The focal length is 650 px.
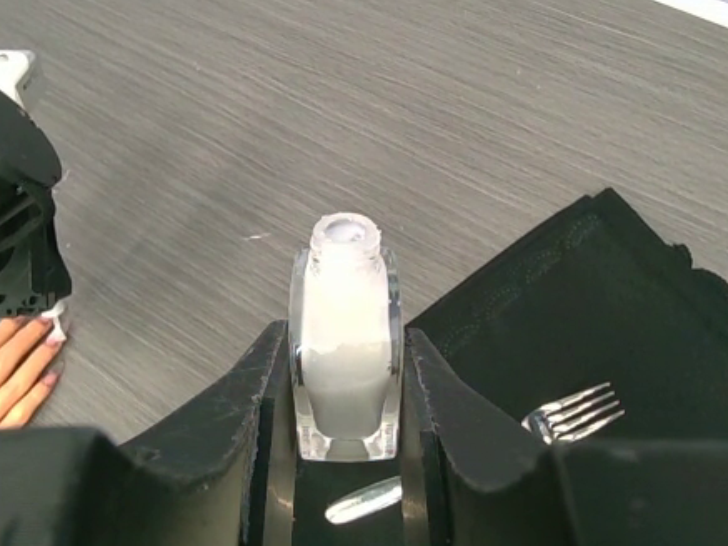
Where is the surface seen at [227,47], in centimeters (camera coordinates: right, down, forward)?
(-12.0, -19.8, 56.8)

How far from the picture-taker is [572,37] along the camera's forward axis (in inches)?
20.06

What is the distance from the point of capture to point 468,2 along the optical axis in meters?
0.539

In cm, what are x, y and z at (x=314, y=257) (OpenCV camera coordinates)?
(-0.9, -0.3, 12.0)

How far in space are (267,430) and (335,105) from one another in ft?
1.535

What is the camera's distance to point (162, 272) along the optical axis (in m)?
0.505

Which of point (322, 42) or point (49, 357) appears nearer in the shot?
point (49, 357)

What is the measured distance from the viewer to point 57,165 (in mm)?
304

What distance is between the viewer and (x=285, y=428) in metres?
0.107

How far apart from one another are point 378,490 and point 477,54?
1.118ft

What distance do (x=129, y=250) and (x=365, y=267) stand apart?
1.445ft

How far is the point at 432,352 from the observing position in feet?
0.413

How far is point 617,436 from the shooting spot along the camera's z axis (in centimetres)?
40.0

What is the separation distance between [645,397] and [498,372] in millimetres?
91

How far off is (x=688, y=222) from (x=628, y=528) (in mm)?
463

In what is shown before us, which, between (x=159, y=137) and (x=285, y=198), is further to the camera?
(x=159, y=137)

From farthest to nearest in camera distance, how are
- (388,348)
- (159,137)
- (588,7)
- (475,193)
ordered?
(159,137) > (588,7) > (475,193) > (388,348)

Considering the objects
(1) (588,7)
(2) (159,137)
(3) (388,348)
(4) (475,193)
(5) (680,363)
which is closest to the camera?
(3) (388,348)

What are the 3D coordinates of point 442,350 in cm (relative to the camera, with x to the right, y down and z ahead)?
(5.2, 5.2, 43.8)

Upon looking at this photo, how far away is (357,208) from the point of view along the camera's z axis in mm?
493

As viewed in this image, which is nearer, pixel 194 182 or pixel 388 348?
pixel 388 348

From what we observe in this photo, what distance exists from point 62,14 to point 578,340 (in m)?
0.555

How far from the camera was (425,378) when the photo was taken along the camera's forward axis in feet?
0.353
